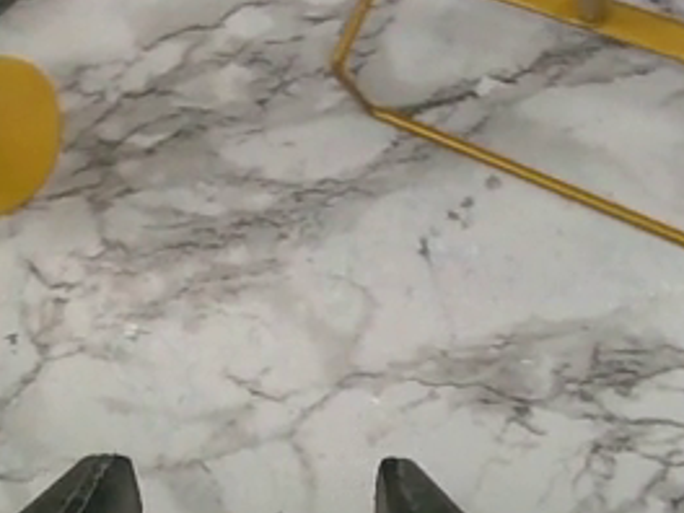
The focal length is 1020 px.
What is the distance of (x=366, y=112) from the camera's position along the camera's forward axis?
413 mm

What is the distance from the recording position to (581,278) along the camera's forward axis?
37.9 centimetres

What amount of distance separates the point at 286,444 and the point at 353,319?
0.057 meters

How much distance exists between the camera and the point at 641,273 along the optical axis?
1.222 ft

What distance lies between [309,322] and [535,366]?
91mm

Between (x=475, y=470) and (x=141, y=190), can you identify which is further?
(x=141, y=190)

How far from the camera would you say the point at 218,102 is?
1.432 feet

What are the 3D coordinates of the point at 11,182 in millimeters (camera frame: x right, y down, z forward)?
(-151, -34, 462)

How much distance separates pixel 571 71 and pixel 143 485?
9.45 inches

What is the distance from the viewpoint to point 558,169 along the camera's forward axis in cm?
38.7

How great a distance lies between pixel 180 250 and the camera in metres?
0.433

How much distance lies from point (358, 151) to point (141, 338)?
0.122 metres

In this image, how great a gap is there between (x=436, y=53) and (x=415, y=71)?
0.41 inches

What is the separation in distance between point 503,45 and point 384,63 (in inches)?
1.86

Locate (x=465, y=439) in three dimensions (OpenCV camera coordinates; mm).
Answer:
(46, 70, 384)

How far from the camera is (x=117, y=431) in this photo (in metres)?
0.432

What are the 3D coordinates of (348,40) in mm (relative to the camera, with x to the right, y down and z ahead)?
(2, -86, 418)

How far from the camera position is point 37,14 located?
0.472 meters

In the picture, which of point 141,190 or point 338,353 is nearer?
point 338,353

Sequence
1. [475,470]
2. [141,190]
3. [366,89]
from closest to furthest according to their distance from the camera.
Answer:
[475,470] → [366,89] → [141,190]

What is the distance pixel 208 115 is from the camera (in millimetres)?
437

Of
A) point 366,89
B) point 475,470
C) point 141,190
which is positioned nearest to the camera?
point 475,470
